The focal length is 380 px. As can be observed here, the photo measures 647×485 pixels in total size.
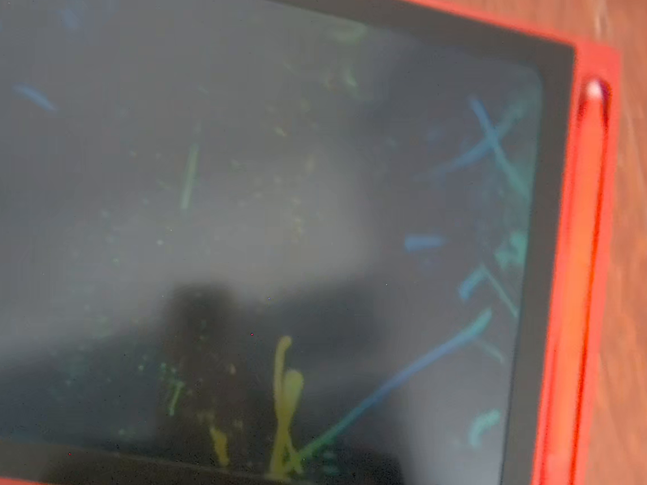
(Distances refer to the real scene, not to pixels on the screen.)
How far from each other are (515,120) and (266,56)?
75 mm

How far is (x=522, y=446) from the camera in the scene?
114mm

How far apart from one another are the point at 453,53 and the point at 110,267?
113 millimetres

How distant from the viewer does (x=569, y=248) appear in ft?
0.425

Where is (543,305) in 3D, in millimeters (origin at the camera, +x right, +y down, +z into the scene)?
(60, 18, 124)

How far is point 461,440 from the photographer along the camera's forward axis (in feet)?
0.358

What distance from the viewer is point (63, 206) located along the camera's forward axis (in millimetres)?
88

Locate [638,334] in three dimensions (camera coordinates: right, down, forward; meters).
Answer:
(0.089, 0.026, 0.132)

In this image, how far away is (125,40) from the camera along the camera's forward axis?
0.100m

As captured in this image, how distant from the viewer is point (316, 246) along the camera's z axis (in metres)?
0.107

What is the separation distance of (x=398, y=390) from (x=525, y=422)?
0.038 metres

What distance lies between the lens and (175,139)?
10.0cm

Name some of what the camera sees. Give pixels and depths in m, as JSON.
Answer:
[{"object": "skewed tablet", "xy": [175, 202], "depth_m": 0.097}]

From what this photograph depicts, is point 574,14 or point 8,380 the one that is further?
point 574,14

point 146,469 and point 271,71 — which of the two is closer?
point 146,469

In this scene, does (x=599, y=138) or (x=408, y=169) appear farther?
(x=599, y=138)

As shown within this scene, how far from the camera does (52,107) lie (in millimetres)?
91

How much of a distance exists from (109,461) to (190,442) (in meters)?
0.020
